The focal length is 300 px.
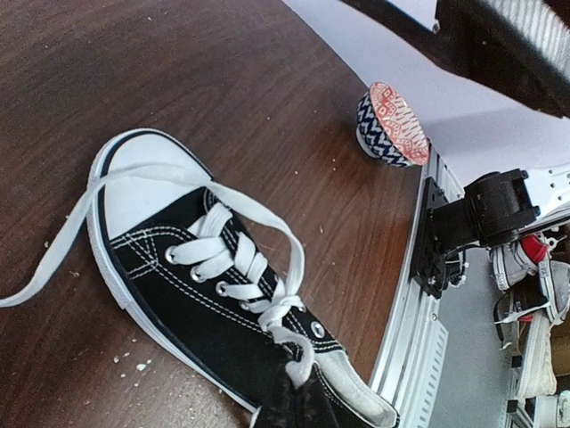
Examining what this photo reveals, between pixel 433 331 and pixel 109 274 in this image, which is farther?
pixel 433 331

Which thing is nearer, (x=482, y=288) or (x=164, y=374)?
(x=164, y=374)

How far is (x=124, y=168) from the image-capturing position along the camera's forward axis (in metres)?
0.139

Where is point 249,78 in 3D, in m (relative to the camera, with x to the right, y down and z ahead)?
(-0.044, -0.146, 0.279)

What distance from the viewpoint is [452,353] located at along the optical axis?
1.160 ft

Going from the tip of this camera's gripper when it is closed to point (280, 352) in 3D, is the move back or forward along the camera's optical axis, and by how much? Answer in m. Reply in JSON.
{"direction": "forward", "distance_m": 0.076}

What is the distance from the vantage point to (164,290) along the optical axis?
0.472 feet

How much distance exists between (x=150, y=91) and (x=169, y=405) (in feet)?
0.741

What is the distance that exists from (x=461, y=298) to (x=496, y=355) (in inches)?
8.19

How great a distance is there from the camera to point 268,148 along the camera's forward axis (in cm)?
26.4

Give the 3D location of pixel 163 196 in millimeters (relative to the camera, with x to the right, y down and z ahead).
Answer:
(-68, -14, 147)

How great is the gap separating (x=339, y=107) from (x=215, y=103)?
0.596 ft

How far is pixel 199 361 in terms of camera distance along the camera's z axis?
0.147 m

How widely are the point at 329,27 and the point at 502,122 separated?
0.356 m

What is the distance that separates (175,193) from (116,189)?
1.28 inches

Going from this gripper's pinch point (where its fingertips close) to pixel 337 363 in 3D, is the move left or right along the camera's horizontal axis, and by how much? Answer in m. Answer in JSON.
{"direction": "right", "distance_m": 0.026}

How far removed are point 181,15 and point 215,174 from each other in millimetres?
191

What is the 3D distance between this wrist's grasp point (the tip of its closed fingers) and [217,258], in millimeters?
78

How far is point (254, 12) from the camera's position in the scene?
1.069ft

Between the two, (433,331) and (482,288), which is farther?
(482,288)

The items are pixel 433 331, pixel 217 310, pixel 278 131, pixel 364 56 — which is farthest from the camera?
pixel 364 56

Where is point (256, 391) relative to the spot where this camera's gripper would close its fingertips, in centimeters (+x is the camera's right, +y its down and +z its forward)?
(-2.2, 4.7, 6.5)

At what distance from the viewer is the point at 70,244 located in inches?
5.41

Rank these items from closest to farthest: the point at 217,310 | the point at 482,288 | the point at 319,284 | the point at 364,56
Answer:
the point at 217,310
the point at 319,284
the point at 364,56
the point at 482,288

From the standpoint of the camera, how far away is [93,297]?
14.4cm

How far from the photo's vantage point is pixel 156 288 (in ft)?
0.466

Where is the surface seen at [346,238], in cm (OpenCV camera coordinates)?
(5.3, 1.5, 29.0)
